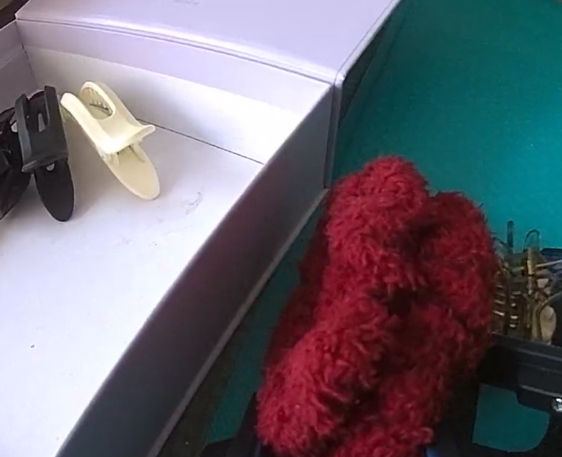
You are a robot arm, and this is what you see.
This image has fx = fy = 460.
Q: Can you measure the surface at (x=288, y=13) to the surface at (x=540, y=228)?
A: I'd say 15.4 cm.
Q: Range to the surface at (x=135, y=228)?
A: Close to 19.2 cm.
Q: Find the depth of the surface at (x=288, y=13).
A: That's 18.2 cm.
